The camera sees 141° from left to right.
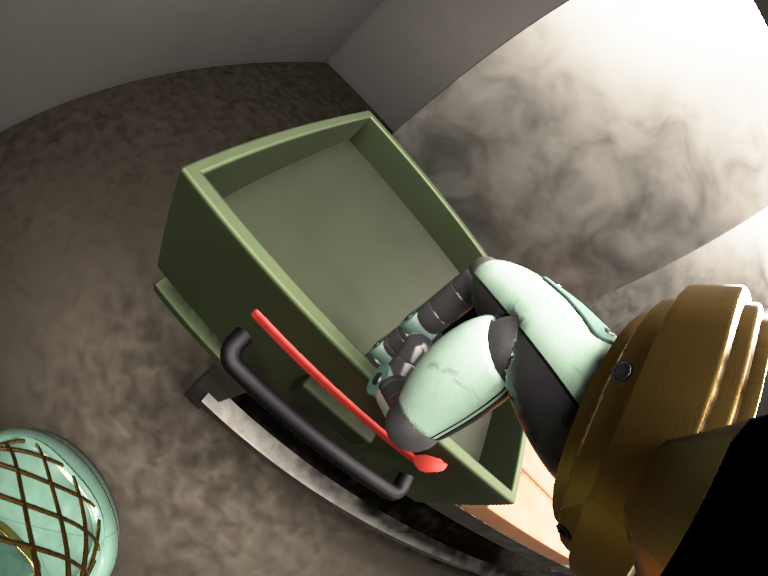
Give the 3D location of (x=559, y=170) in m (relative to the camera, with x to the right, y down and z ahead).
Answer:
(0.166, -0.111, 0.249)

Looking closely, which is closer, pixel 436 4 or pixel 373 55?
pixel 436 4

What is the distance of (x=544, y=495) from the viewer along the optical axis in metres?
0.36

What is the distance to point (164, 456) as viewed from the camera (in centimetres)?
59.4

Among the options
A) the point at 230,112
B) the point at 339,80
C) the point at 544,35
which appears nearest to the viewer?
the point at 544,35

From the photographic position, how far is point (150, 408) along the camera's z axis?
0.62 metres

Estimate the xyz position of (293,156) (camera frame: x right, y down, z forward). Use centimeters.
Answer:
(-5.7, -8.3, 18.1)

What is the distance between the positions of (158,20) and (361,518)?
1844 mm

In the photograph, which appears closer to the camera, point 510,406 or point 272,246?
point 272,246

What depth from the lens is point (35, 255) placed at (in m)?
0.48

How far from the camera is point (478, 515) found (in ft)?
0.98

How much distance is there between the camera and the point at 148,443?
1.900 feet

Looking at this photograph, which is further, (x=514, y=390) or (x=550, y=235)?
(x=550, y=235)

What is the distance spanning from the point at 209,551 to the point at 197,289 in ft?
2.93

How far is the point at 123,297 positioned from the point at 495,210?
941 mm

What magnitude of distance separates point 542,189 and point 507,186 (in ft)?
0.12

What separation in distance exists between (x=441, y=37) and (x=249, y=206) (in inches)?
93.70

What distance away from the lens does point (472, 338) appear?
0.08 metres

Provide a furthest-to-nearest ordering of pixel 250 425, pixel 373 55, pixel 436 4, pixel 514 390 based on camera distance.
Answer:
1. pixel 373 55
2. pixel 436 4
3. pixel 250 425
4. pixel 514 390

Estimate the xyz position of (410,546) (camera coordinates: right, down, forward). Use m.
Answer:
(0.076, 0.744, 0.682)

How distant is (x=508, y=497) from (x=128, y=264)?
1.03 m

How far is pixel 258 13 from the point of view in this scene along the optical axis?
42.33 inches

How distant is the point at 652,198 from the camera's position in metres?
0.22
